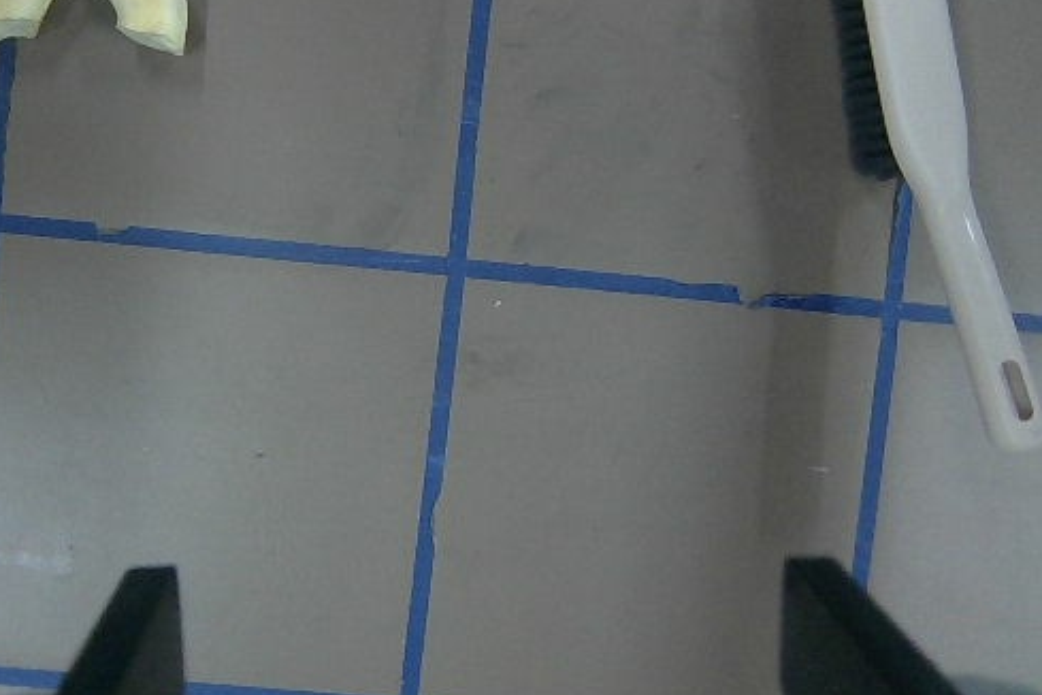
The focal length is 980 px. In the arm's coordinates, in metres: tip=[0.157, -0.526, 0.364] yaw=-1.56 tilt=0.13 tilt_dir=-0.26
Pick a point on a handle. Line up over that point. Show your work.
Handle: pixel (1006, 395)
Where the gripper would land: (405, 357)
Offset right in the picture ≈ 0.290 m
Offset up in the picture ≈ -0.019 m
Picture right, in the arm's axes = (cos(yaw), sin(yaw)) = (cos(-1.56), sin(-1.56)) = (0.011, -1.000)
Picture up, in the arm's axes = (-sin(yaw), cos(yaw)) = (1.000, 0.011)
Move = offset right * picture right + offset up * picture up = 0.290 * (0.011, -1.000) + (-0.019) * (1.000, 0.011) = (-0.016, -0.290) m
Target = tip + move = (0.157, -0.526) + (-0.016, -0.290) = (0.141, -0.816) m
Length of the move = sqrt((-0.016)^2 + (-0.290)^2) = 0.290 m
Lined up before the move (within 0.02 m)? 0.290 >= 0.02, so no
